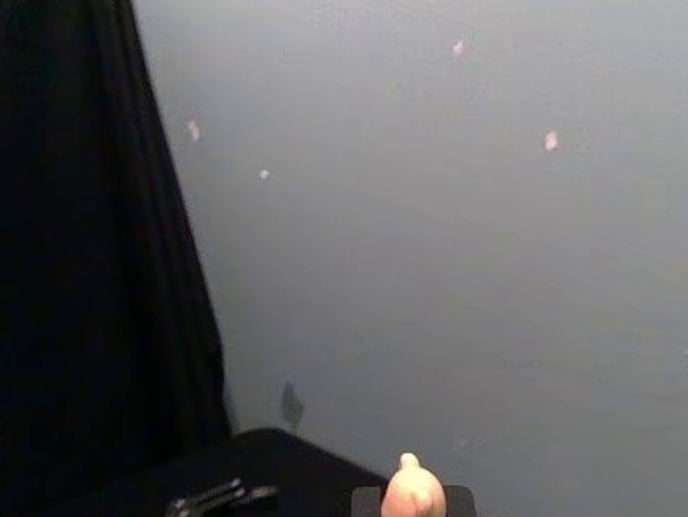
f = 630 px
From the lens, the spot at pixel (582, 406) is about 47.7 cm away.
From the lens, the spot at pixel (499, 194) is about 50.6 cm away.
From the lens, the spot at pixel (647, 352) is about 42.3 cm away.
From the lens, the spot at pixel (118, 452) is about 99.3 cm away.
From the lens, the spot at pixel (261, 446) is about 87.6 cm away.
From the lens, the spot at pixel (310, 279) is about 77.0 cm away.
